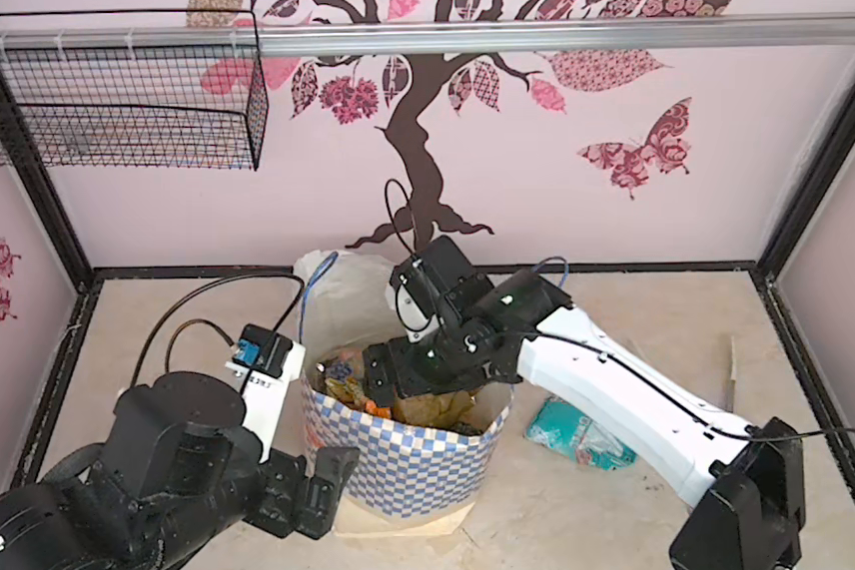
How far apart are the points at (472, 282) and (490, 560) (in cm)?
42.2
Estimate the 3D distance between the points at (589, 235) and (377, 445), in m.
0.656
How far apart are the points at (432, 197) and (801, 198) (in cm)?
58.0
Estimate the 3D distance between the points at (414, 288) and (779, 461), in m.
0.338
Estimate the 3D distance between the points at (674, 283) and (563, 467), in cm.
42.3
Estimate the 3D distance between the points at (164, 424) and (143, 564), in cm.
8.4
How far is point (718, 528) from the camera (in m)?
0.506
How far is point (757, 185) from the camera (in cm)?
118.0
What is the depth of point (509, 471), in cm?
99.2
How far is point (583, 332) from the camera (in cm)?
59.1
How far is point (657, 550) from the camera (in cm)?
92.9
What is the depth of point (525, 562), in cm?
91.7
